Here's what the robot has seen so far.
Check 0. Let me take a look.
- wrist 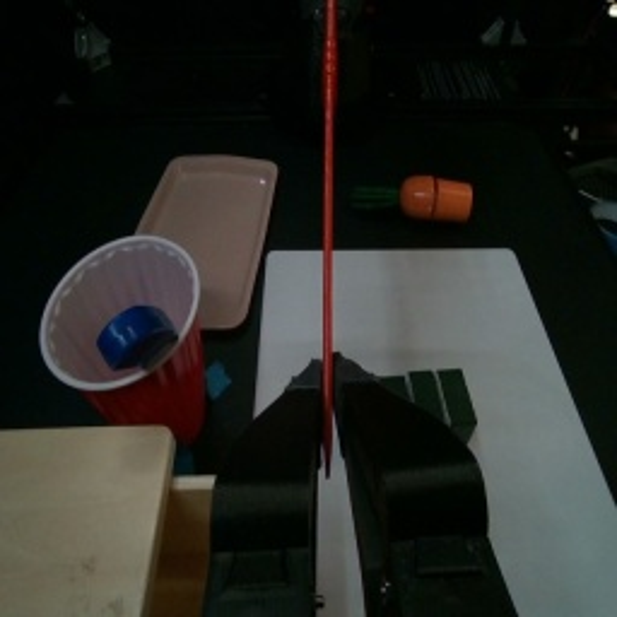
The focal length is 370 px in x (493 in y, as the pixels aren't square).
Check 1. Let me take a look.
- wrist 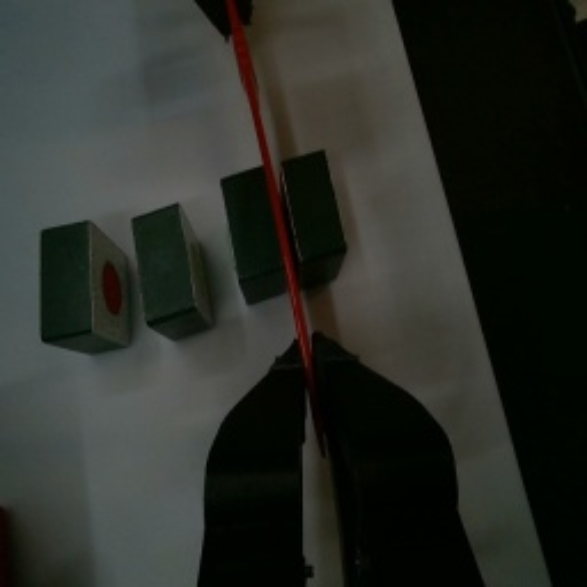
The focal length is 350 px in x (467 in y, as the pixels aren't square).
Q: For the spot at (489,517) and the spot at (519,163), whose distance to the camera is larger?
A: the spot at (519,163)
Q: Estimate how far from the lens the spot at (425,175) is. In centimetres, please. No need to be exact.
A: 17cm
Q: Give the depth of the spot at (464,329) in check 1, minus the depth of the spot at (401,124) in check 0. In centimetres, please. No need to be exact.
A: -35cm
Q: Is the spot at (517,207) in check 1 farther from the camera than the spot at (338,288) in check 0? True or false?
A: false
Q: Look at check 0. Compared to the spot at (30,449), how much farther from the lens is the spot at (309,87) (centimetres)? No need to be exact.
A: 27cm
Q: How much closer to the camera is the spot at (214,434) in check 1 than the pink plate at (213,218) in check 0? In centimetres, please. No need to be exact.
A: 26cm
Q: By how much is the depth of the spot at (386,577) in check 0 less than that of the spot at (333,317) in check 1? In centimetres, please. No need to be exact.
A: 9cm
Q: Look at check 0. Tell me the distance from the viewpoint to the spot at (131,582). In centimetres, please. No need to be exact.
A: 18cm
